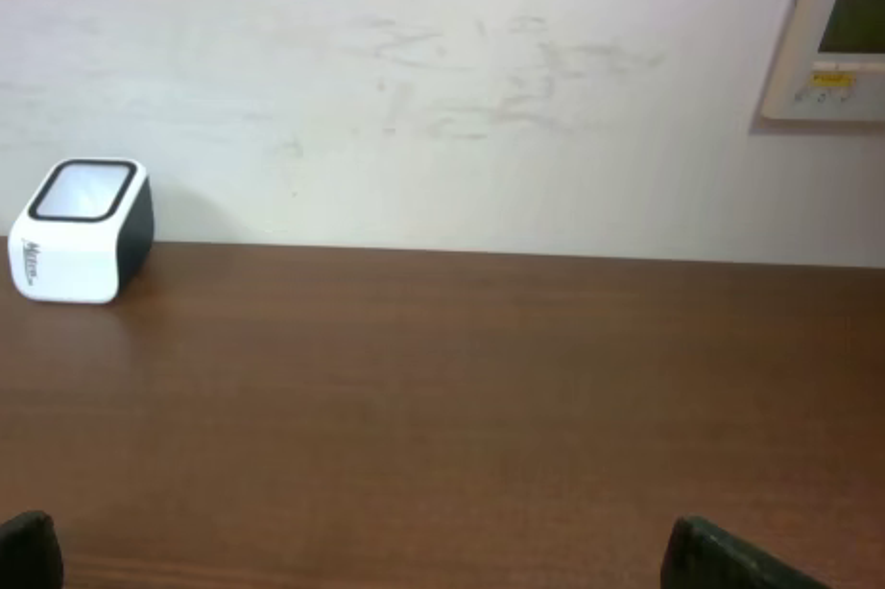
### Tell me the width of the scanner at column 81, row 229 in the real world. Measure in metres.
0.117

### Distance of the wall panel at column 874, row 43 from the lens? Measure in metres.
0.535

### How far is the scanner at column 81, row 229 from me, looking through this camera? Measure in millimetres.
493

